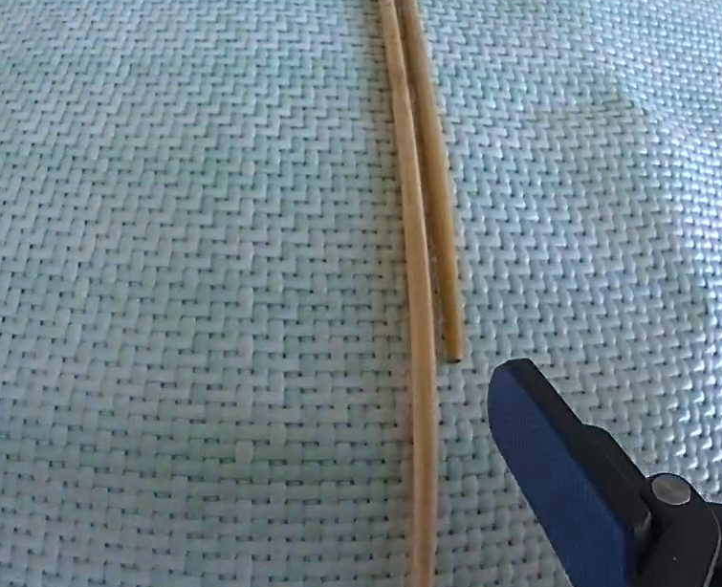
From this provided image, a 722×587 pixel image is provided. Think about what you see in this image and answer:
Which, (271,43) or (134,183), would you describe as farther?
(271,43)

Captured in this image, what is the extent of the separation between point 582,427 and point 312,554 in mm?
73

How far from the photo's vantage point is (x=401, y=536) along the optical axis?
139mm

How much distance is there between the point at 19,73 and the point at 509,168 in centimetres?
17.9

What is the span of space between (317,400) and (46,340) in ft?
0.24

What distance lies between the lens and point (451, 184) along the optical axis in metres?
0.18

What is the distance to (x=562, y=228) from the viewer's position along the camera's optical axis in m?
0.18

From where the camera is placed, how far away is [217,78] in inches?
7.50

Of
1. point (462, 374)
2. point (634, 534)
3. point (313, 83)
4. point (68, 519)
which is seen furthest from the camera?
point (313, 83)

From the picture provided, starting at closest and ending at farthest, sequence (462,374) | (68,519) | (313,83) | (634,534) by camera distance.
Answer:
(634,534) → (68,519) → (462,374) → (313,83)

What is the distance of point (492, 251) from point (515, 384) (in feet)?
0.24

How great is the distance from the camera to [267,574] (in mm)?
129

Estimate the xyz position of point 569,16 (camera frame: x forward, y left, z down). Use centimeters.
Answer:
(23.3, -9.9, -11.7)

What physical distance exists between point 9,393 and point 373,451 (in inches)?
3.76

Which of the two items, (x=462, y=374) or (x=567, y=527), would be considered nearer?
(x=567, y=527)

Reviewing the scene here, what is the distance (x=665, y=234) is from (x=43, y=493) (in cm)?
20.6

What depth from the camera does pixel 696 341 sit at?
0.17 m

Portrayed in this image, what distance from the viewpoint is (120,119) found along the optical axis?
178 millimetres

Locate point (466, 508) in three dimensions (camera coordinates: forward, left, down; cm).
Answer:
(14.2, -2.8, 5.5)

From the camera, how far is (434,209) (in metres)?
0.18

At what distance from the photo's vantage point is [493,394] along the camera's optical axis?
0.393 feet

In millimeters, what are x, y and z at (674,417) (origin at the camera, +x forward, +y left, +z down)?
(161, -97, 41)

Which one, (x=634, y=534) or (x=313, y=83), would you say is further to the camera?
(x=313, y=83)
